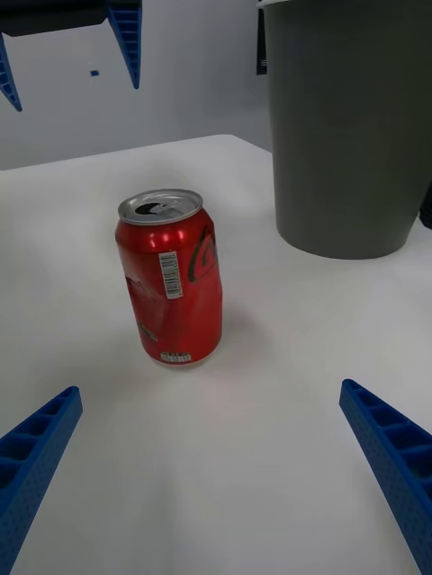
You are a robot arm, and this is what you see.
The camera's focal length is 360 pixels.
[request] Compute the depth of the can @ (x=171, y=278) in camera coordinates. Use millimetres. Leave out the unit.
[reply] 232
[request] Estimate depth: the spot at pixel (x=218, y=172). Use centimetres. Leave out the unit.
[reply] 69.2
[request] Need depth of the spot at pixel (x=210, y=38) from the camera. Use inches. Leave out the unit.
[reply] 45.7
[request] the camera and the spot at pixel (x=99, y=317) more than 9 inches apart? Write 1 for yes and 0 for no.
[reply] 1
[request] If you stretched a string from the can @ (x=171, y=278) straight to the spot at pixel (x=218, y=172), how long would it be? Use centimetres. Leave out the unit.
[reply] 51.3
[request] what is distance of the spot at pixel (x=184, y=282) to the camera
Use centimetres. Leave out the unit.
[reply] 23.7
